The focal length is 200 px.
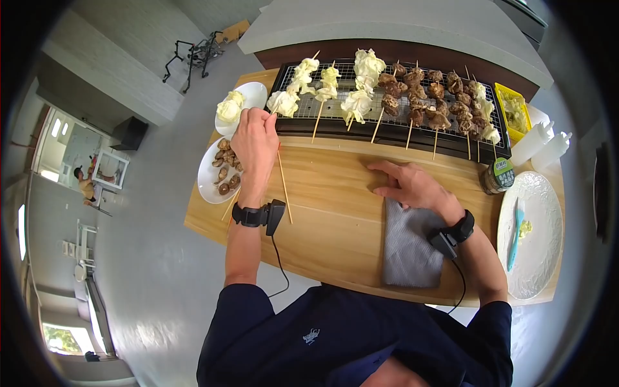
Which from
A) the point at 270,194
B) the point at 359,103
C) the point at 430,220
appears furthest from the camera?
the point at 270,194

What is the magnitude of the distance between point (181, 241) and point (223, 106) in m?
1.655

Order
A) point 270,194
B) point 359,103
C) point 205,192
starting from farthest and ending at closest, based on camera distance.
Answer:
1. point 205,192
2. point 270,194
3. point 359,103

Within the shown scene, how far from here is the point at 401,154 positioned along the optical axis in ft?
1.319

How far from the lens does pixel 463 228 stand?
0.247 m

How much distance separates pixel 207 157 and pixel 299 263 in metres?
0.411

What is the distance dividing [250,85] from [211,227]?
45.0 centimetres

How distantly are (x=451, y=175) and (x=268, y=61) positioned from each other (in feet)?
2.410

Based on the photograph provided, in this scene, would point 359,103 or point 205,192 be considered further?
point 205,192

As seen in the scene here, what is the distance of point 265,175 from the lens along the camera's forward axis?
34.3 cm

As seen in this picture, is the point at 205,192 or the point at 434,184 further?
the point at 205,192

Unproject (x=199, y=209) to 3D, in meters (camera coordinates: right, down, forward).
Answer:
(-0.330, 0.051, 0.543)

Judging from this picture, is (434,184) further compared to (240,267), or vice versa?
(240,267)

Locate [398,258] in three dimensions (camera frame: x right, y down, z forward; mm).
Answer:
(177, 125, 340)

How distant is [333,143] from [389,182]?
16.2cm

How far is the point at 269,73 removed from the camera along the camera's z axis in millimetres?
604

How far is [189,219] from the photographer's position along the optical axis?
55.6 cm

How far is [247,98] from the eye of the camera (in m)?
0.583

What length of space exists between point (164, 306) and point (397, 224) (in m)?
2.507

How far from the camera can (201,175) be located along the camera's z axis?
21.31 inches

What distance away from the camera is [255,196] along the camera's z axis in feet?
1.125

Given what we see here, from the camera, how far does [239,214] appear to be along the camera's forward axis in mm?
342

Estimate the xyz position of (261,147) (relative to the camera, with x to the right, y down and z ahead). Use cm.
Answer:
(-7.7, -7.8, 32.6)
